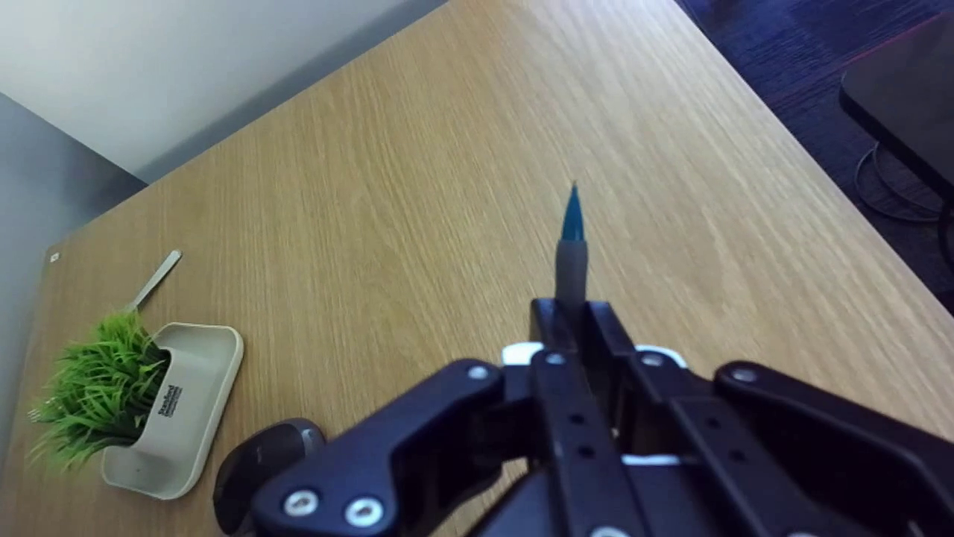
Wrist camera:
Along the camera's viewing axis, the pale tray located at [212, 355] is 46.9 cm out.
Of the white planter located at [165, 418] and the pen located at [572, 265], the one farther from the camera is the white planter.
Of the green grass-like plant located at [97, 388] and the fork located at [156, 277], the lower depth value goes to the green grass-like plant.
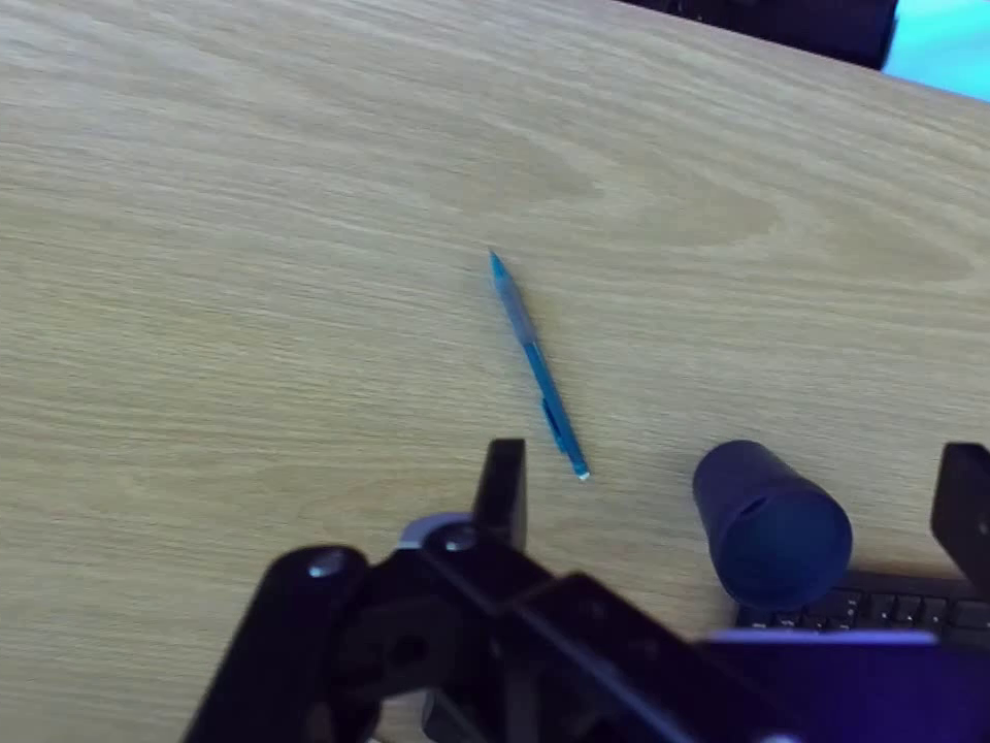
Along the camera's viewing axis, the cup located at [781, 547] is 39.4 cm out.
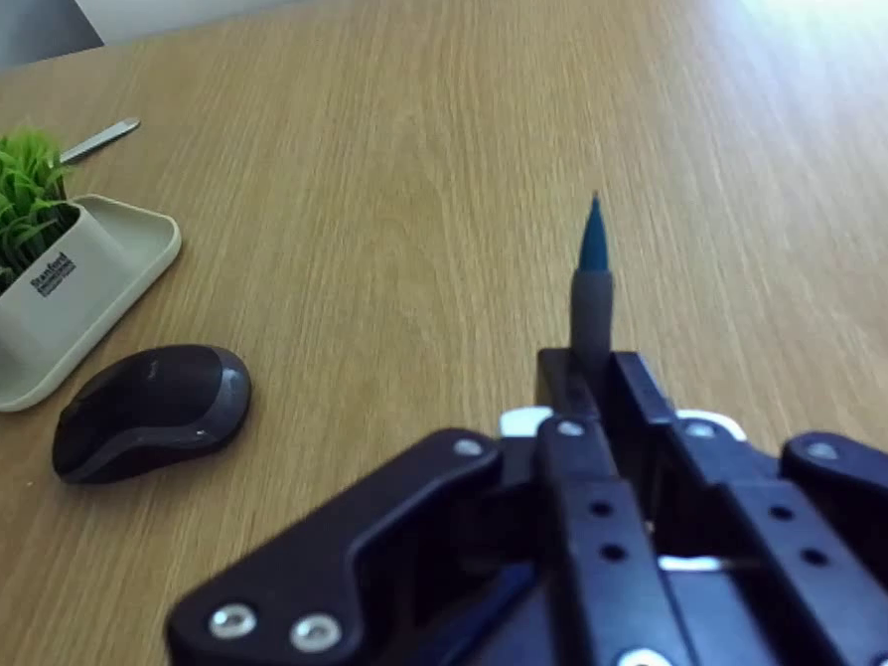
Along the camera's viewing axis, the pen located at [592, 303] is 15.6 cm out.
